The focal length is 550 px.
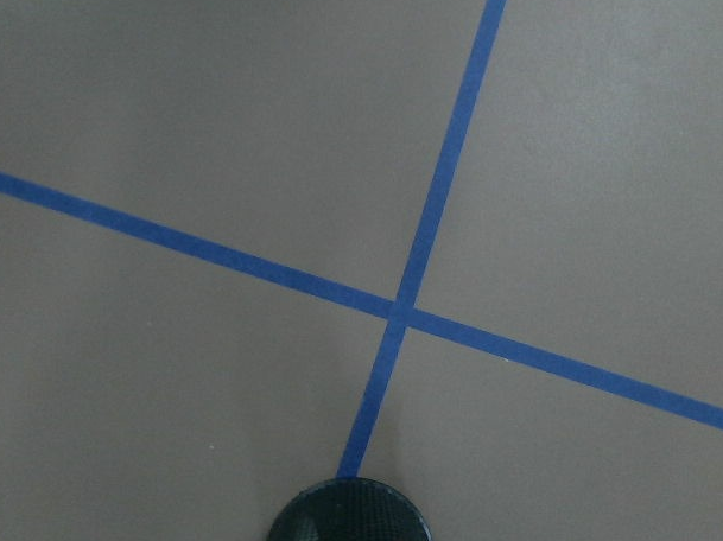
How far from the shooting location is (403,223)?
265 mm

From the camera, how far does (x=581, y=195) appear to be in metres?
0.269

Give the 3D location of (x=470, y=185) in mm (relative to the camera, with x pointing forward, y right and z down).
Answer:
(267, 53, -42)

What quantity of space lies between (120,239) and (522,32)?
8.66 inches

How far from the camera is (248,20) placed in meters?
0.264

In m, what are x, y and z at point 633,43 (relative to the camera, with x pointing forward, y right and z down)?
(0.273, 0.137, -0.114)

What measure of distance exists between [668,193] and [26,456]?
334 millimetres

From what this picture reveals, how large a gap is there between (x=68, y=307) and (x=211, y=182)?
89 millimetres

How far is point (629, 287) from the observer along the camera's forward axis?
0.884ft

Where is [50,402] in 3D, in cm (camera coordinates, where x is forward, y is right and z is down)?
(25.7, -14.5, 6.2)

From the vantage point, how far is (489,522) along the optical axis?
0.266 metres

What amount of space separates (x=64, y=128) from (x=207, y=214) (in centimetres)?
7.8

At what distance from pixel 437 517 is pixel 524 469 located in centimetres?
4.8

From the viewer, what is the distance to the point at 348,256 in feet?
0.867

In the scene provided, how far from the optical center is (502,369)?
10.51 inches

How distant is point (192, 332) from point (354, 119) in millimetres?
128

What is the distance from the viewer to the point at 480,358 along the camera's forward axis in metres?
0.266

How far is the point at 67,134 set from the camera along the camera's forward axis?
25.9cm
